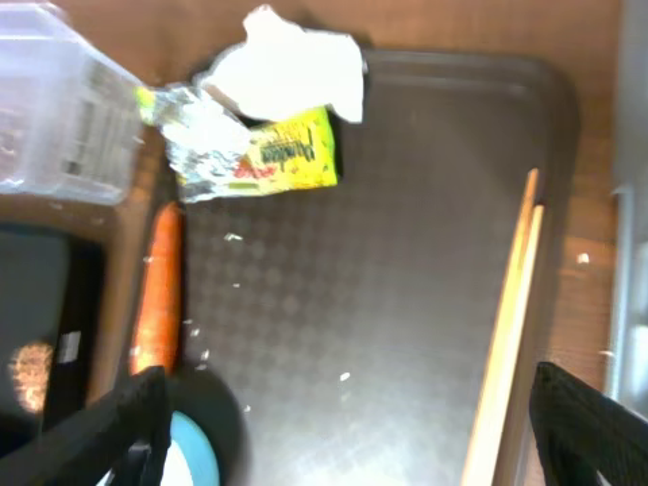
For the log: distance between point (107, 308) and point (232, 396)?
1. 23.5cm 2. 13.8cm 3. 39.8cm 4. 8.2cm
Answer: 2.
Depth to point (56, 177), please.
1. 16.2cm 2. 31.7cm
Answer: 2.
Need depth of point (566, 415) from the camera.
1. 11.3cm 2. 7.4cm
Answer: 2.
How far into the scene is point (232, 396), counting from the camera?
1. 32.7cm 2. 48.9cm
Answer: 1.
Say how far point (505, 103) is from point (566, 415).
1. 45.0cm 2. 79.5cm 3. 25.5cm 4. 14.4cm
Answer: 3.
